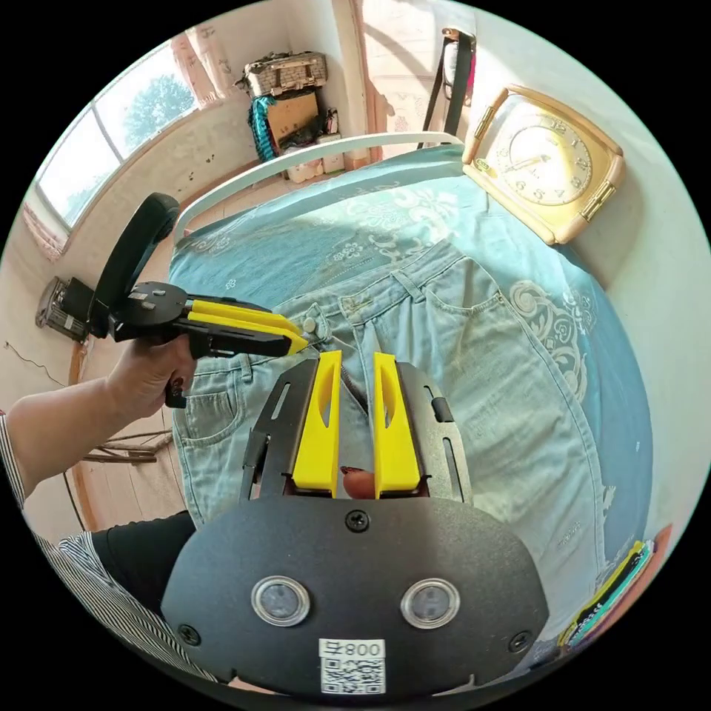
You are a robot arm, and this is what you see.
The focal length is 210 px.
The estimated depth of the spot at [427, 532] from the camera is 0.04m.
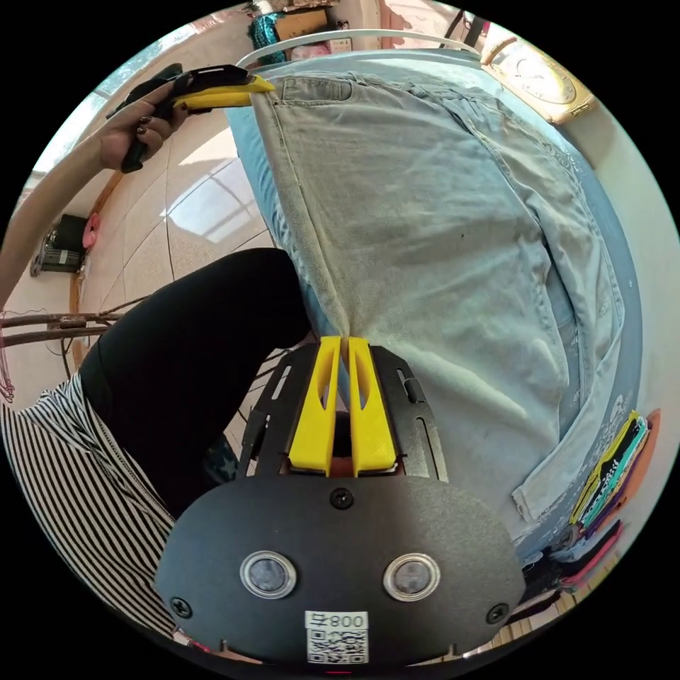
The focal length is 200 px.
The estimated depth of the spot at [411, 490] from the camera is 0.05m.
